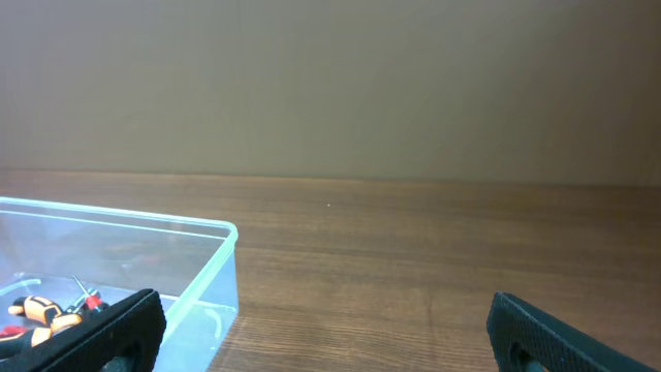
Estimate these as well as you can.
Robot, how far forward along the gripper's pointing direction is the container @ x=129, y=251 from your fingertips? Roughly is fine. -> 23 centimeters
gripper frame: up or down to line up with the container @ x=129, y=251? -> down
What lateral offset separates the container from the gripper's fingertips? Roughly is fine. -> left: 22 centimeters
